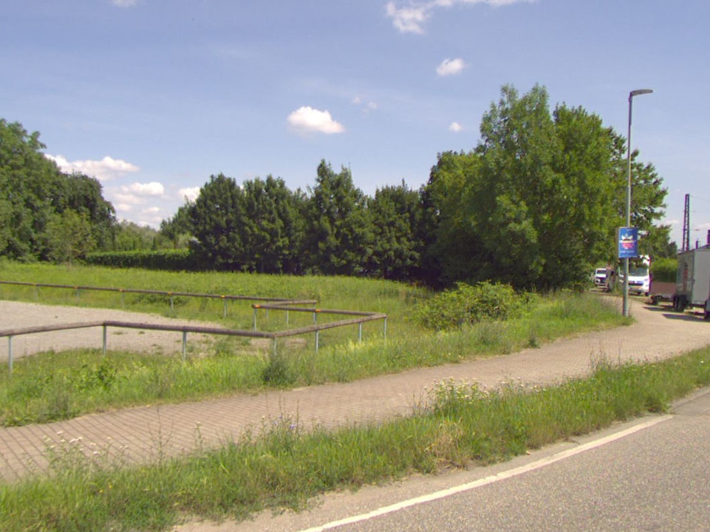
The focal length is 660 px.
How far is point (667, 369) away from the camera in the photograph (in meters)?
9.54

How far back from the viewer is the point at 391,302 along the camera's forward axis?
1233 inches

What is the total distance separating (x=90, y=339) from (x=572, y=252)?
20796 mm

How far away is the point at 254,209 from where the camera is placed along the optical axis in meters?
60.6

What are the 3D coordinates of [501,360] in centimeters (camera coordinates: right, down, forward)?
(262, 165, 1223)

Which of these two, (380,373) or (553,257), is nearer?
(380,373)

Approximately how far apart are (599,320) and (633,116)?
240 inches

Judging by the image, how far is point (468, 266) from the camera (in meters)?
36.6

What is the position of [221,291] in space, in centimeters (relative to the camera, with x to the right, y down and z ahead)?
(-705, 133, 3417)

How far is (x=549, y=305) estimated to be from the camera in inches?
878

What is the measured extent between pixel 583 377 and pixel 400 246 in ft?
162

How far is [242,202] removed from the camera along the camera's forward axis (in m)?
60.9

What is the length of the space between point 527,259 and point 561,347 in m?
16.4

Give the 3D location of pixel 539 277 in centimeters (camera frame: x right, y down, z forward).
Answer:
(839, 51, 3121)

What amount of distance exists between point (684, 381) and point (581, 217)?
2162cm

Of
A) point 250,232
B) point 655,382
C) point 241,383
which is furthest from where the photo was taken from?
point 250,232

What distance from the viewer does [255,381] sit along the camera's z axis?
921cm

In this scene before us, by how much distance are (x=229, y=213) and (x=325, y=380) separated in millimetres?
59898

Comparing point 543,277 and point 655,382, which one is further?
point 543,277

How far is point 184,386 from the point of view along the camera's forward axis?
28.2ft

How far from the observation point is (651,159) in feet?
137

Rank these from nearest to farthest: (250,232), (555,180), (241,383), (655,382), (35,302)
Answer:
1. (655,382)
2. (241,383)
3. (555,180)
4. (35,302)
5. (250,232)

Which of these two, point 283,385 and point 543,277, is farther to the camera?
point 543,277
